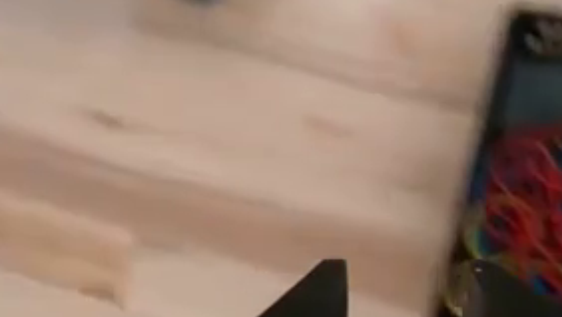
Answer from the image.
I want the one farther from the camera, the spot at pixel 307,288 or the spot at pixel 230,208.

The spot at pixel 230,208

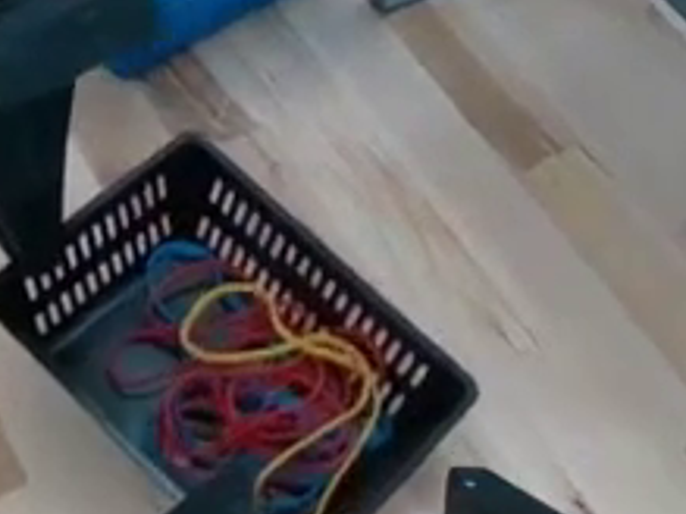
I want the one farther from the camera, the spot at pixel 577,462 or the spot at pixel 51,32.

The spot at pixel 577,462

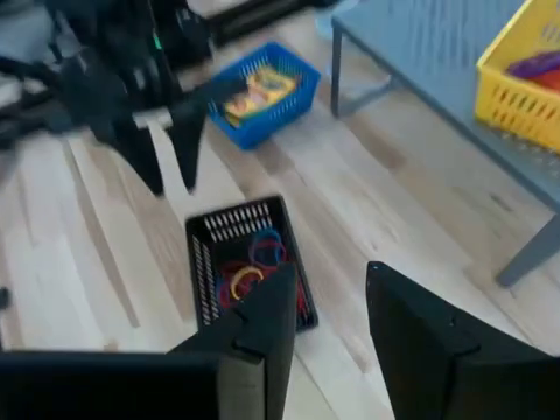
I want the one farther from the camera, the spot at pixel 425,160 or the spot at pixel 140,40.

The spot at pixel 425,160

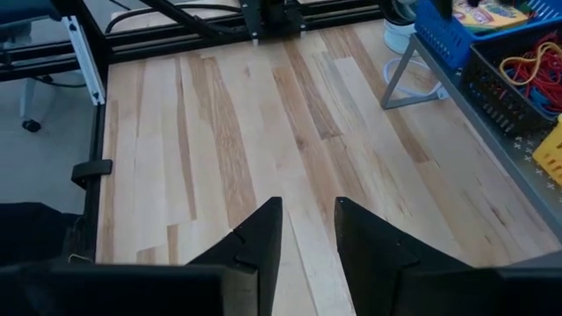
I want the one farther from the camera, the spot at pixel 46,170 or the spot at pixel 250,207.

The spot at pixel 46,170

